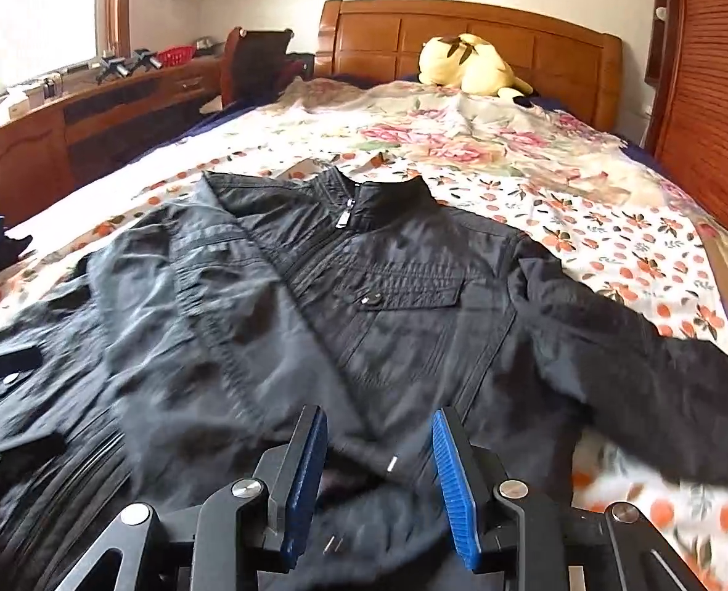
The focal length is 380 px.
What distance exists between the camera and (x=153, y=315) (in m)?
0.262

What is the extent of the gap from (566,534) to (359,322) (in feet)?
0.745

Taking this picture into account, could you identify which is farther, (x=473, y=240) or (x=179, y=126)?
(x=179, y=126)

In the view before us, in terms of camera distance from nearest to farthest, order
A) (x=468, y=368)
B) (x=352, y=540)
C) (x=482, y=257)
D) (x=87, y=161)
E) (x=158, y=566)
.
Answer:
1. (x=158, y=566)
2. (x=352, y=540)
3. (x=468, y=368)
4. (x=482, y=257)
5. (x=87, y=161)

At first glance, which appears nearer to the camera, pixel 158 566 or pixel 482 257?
pixel 158 566

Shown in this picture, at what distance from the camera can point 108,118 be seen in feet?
3.537

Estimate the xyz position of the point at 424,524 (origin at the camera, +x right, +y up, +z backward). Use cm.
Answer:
(2.7, -10.5, -15.6)

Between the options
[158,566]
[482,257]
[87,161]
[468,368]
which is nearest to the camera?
[158,566]

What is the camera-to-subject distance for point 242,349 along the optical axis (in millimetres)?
247

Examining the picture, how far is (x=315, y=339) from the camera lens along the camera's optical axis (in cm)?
25.6

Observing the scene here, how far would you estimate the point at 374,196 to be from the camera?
0.395 m

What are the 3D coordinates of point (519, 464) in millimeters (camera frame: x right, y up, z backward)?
(79, -86, -174)

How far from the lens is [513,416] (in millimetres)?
202

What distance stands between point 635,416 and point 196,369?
0.273 metres

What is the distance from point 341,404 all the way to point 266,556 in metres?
0.154

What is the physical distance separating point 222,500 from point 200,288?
25.4 centimetres

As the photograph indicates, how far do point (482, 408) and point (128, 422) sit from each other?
20.7 centimetres

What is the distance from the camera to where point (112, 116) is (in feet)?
3.576

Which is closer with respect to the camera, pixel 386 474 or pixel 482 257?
pixel 386 474

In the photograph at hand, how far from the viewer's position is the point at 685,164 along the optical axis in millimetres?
824

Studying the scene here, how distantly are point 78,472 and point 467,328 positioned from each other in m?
0.267

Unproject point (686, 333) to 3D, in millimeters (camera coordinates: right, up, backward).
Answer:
(318, -31, -288)

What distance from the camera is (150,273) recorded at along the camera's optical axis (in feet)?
1.033
